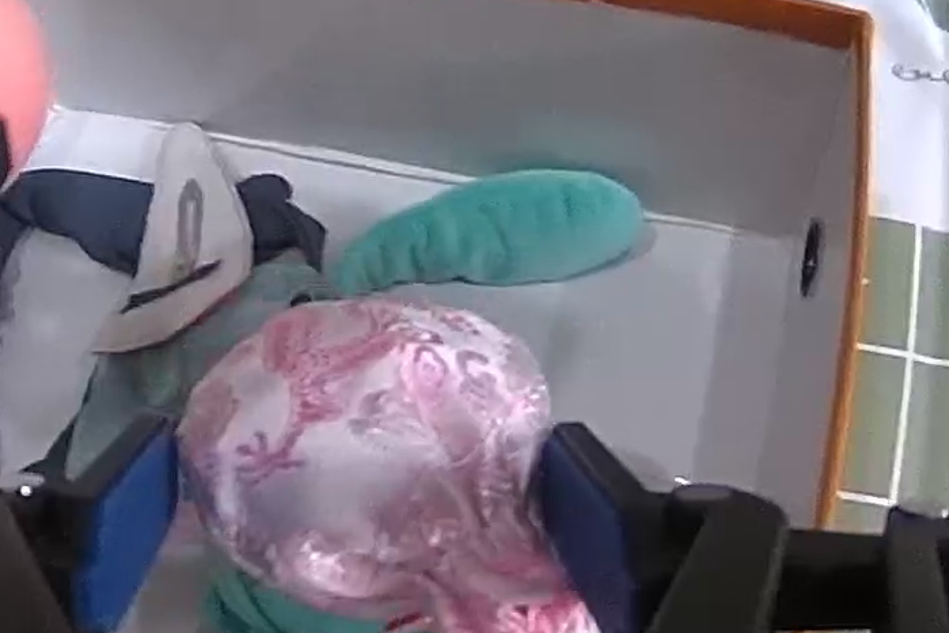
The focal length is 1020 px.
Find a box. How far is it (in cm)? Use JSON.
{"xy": [380, 75], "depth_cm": 30.5}
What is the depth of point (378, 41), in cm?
29.1
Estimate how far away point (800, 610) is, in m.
0.091
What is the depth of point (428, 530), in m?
0.131
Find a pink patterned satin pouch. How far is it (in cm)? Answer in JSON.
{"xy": [359, 454], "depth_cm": 13.3}
